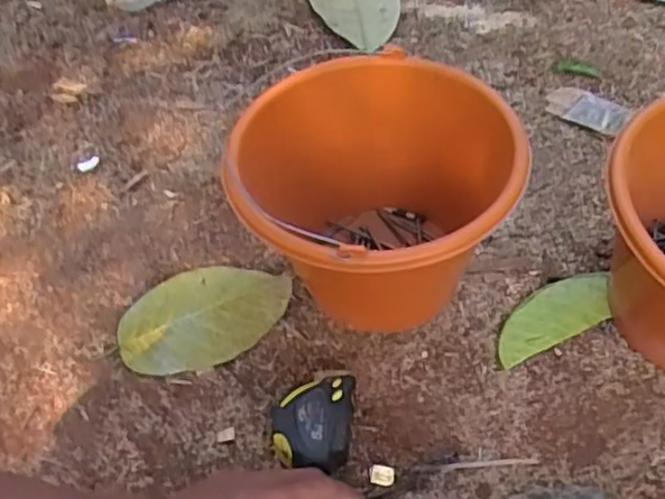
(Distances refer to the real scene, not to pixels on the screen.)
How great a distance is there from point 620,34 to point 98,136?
0.699 metres

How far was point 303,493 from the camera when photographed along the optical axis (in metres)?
0.465

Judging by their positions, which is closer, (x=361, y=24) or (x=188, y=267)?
(x=188, y=267)

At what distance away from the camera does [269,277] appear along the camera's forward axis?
0.688m

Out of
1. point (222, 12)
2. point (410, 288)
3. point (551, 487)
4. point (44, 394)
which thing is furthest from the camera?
point (222, 12)

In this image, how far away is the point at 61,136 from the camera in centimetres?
85.8

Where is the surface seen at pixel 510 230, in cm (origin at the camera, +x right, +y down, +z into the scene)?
(18.7, -2.0, 71.2)

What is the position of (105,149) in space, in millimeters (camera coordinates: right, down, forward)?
(-262, -116, 836)

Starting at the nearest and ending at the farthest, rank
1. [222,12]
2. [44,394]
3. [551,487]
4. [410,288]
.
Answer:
1. [551,487]
2. [44,394]
3. [410,288]
4. [222,12]

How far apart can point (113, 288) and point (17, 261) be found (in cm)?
11.2

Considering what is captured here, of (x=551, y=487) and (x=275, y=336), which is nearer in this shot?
(x=551, y=487)

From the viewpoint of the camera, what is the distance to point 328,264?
19.91 inches

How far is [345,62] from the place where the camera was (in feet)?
2.112

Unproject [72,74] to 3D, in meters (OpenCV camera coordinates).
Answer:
(-0.334, -0.226, 0.933)

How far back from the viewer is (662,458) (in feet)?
1.831

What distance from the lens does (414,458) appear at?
22.69 inches

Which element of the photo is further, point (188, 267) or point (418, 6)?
point (418, 6)

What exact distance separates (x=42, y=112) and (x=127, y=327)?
36.2cm

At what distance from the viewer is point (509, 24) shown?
95.3cm

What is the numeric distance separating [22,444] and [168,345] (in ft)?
0.469

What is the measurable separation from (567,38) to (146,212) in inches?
23.89

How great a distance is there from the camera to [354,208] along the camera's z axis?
73.3 centimetres
